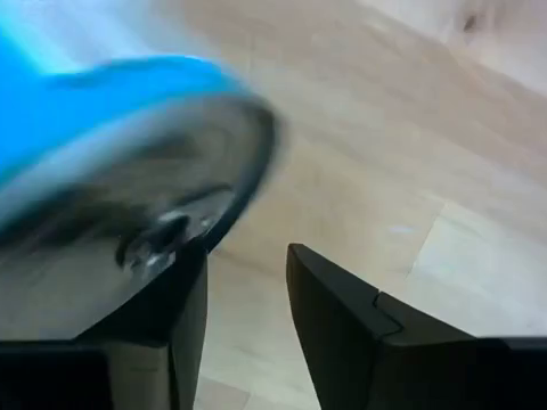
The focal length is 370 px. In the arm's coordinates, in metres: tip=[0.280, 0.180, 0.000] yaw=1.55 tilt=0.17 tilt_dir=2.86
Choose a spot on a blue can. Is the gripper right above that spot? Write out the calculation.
Blue can: at (51, 160)
Spot straight below the gripper: (249, 251)
Gap right in the image ≈ -0.059 m
Gap up in the image ≈ 0.030 m
Image right, in the arm's axes = (cos(yaw), sin(yaw)) = (cos(1.55), sin(1.55)) = (0.021, 1.000)
Image up, in the arm's axes = (-sin(yaw), cos(yaw)) = (-1.000, 0.021)
Move = gap right · image right + gap up · image up = -0.059 · (0.021, 1.000) + 0.030 · (-1.000, 0.021) = (-0.031, -0.058) m
Goal = tip + move = (0.280, 0.180) + (-0.031, -0.058) = (0.249, 0.122) m
Length of the move = √((-0.031)² + (-0.058)²) = 0.066 m
Lined up (within 0.02 m)? 0.066 ≥ 0.02, so no
